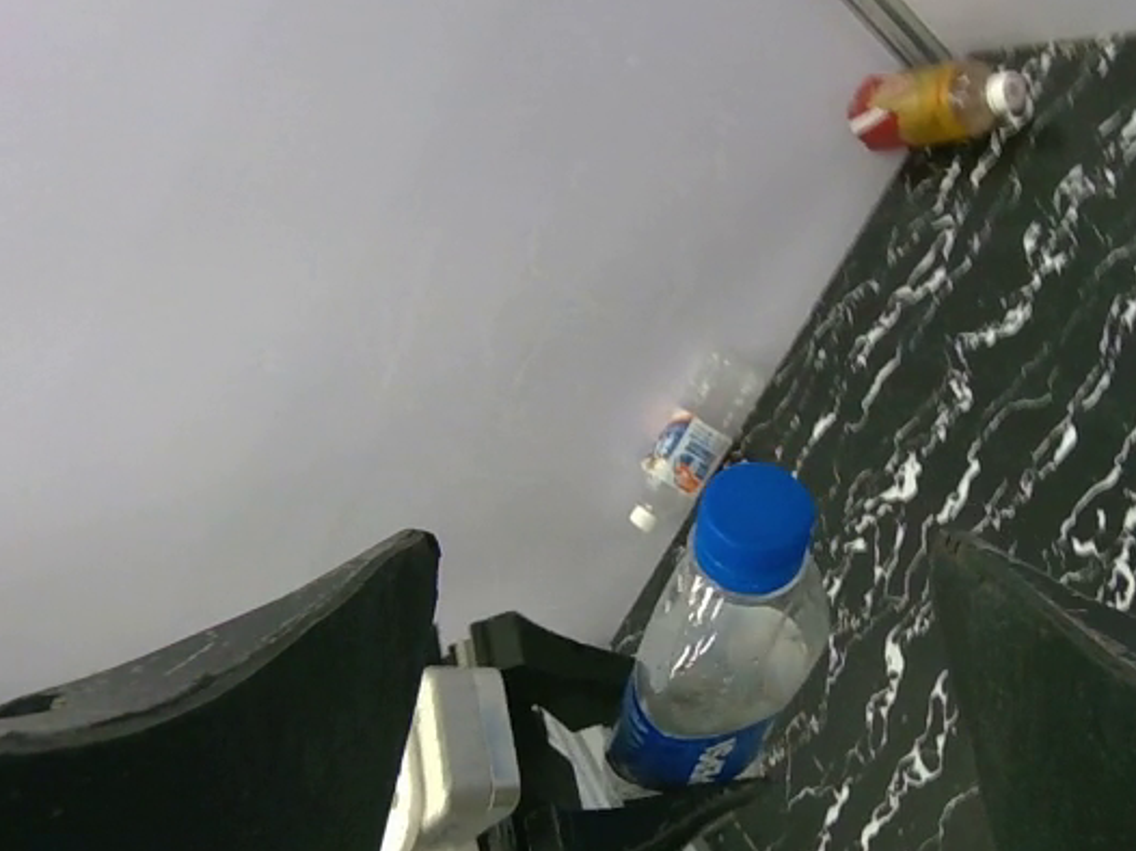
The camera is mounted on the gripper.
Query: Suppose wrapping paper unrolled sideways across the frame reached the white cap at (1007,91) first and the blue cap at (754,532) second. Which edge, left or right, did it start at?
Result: right
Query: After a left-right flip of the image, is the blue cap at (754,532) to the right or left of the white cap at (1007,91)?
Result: right
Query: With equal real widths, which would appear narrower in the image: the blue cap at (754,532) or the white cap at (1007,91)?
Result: the white cap
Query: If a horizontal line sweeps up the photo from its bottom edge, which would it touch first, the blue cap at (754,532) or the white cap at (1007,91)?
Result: the blue cap
